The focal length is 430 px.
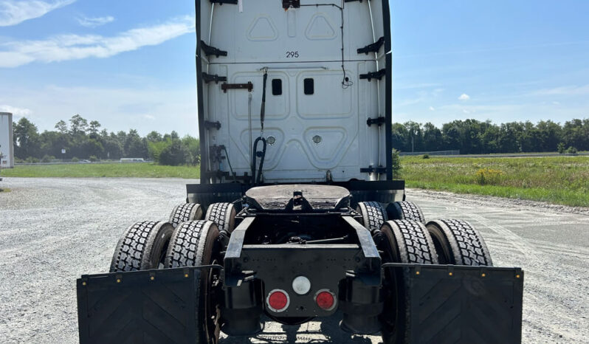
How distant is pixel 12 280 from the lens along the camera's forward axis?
6.15 meters

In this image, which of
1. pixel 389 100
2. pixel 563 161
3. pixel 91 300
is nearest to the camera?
pixel 91 300

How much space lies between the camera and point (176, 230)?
11.1ft

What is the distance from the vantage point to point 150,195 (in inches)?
816

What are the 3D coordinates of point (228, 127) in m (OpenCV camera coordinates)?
(-0.93, -0.63, 6.06)

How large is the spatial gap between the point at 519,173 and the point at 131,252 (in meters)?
33.7

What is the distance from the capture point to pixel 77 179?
38281mm

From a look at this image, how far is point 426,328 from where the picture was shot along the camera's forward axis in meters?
2.85

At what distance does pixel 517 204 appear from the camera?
1534 cm

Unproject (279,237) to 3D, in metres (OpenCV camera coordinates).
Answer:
(-0.14, 0.62, 4.11)

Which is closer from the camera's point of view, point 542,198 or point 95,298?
point 95,298

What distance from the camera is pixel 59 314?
15.3ft

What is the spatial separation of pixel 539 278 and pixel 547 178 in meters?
22.1

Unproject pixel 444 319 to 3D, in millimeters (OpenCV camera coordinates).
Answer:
(992, 972, 2852)

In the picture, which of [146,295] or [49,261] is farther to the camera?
[49,261]

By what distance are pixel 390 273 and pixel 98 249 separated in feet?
21.9

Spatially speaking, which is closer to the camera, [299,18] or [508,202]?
[299,18]

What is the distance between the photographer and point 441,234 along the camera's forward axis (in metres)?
3.42

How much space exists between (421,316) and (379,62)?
390cm

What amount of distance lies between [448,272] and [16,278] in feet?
20.1

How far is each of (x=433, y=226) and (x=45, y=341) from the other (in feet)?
11.9

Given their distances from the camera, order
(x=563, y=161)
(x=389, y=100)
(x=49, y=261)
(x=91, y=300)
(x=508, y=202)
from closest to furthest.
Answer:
1. (x=91, y=300)
2. (x=389, y=100)
3. (x=49, y=261)
4. (x=508, y=202)
5. (x=563, y=161)

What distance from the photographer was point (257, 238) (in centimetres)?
424
